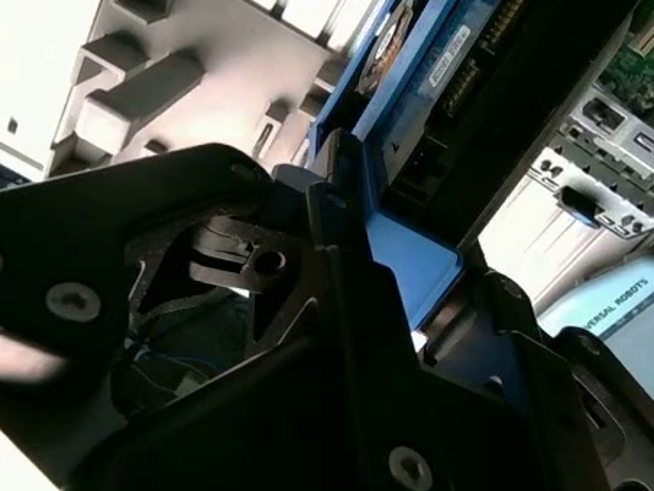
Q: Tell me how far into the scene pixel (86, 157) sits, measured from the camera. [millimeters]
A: 503
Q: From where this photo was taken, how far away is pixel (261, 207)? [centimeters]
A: 11.1
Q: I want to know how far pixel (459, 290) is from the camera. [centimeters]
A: 13.4
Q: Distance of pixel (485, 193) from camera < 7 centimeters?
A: no
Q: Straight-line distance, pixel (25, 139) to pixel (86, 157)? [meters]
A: 0.063
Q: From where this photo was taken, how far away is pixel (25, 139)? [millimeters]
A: 513
